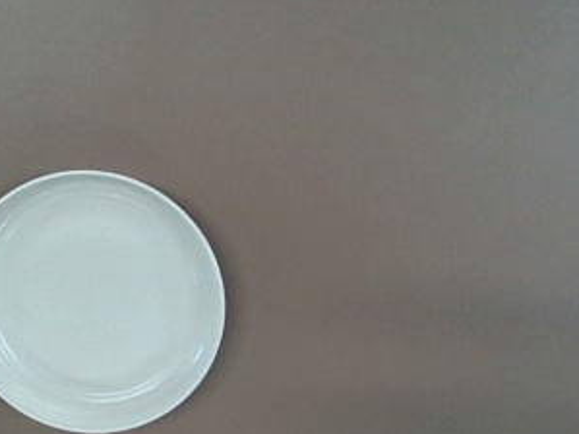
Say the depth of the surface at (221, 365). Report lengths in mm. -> about 571 millimetres
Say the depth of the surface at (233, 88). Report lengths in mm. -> about 542 millimetres
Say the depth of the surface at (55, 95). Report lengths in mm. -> about 531 millimetres
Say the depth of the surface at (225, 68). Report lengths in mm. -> about 539 millimetres
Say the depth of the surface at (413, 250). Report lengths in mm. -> about 570 millimetres
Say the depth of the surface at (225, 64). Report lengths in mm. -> about 539 millimetres
